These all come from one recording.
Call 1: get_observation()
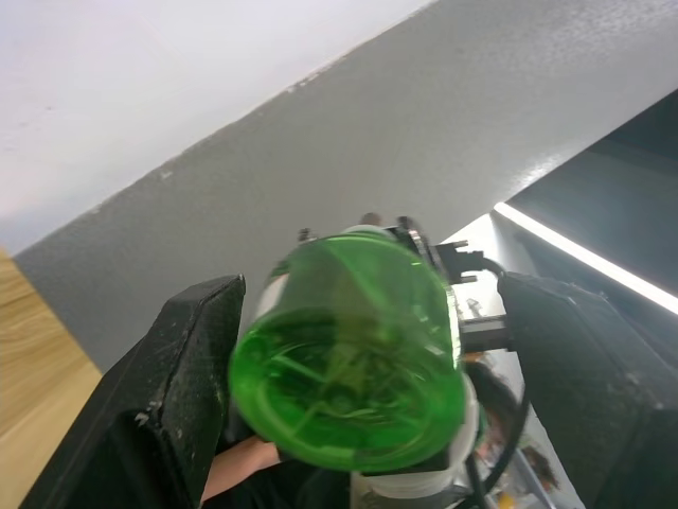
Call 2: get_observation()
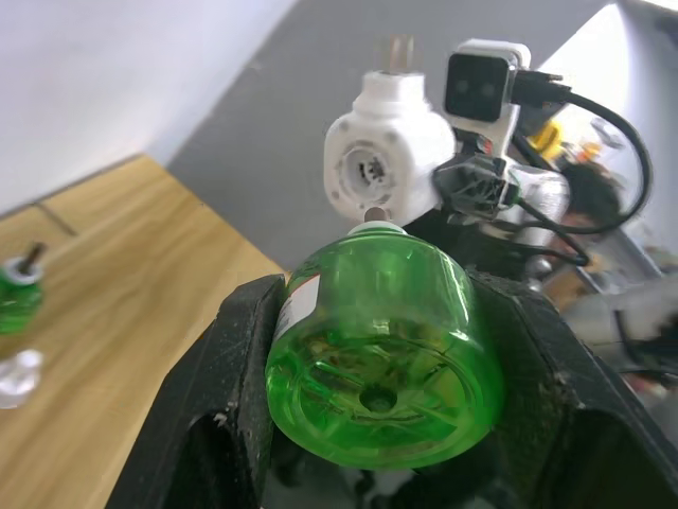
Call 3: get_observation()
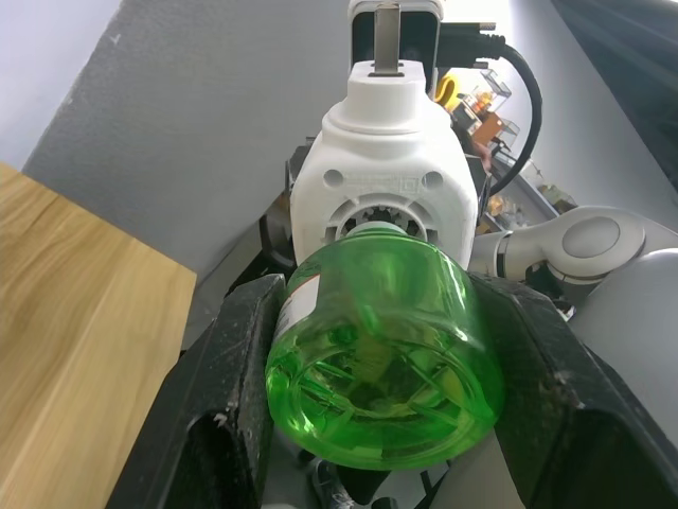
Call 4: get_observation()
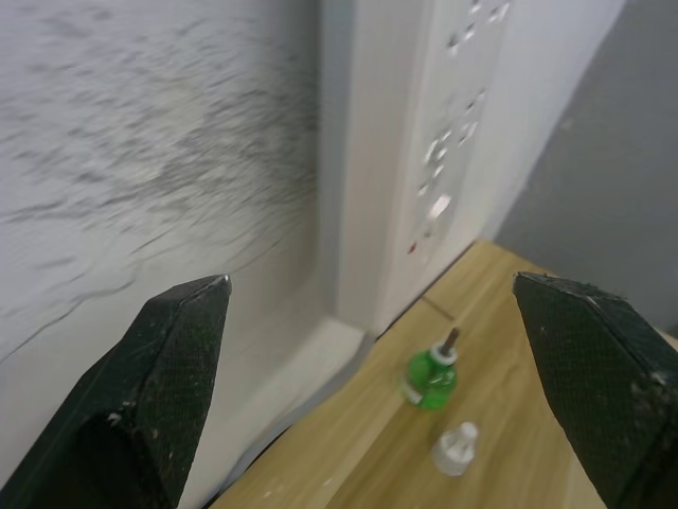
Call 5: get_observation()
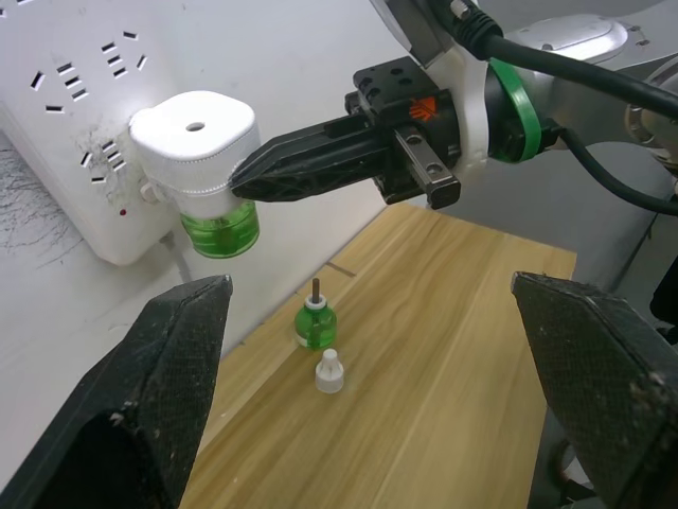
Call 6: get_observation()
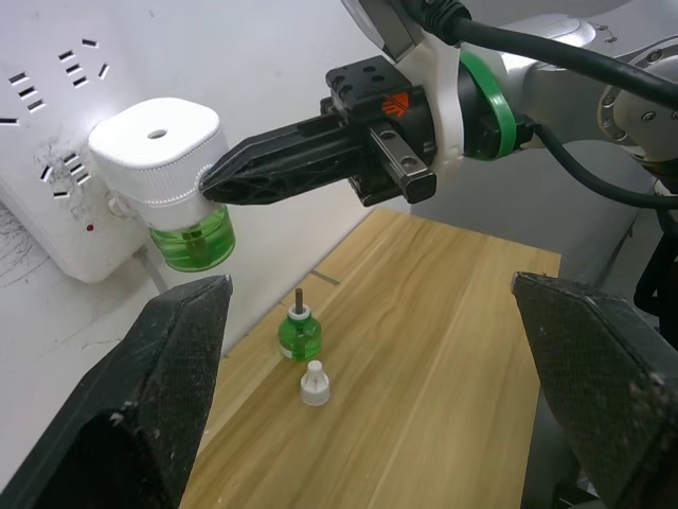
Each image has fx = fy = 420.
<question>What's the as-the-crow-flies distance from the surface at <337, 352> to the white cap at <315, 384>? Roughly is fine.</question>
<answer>about 3 inches</answer>
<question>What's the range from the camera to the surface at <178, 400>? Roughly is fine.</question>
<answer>about 3 inches</answer>
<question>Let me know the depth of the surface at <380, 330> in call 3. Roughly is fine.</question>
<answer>about 3 inches</answer>
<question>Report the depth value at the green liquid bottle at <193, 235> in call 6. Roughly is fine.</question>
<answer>about 8 inches</answer>
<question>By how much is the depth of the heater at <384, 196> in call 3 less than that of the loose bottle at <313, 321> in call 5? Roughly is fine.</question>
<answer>12 inches</answer>
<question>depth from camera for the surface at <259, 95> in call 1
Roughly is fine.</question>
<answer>about 26 inches</answer>
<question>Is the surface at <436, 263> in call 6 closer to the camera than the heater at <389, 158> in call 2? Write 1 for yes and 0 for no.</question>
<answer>0</answer>
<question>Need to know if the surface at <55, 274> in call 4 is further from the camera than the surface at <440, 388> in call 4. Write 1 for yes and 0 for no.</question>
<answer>0</answer>
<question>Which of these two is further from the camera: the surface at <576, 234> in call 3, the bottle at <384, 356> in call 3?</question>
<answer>the surface at <576, 234> in call 3</answer>
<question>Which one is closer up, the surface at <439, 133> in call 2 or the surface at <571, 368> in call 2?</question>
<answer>the surface at <571, 368> in call 2</answer>
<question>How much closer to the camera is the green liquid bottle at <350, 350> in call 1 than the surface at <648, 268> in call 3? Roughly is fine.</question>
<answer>7 inches</answer>
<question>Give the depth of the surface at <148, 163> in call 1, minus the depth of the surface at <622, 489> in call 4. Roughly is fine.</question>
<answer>23 inches</answer>
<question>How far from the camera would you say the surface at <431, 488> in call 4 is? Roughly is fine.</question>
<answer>about 12 inches</answer>
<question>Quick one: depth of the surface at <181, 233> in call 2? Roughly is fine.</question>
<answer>about 21 inches</answer>
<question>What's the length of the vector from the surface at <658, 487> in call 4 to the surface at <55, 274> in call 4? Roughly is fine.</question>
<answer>about 5 inches</answer>
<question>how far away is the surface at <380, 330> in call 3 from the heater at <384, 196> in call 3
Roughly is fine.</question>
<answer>about 2 inches</answer>
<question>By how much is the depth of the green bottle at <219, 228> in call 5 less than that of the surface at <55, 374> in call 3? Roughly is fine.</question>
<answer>6 inches</answer>
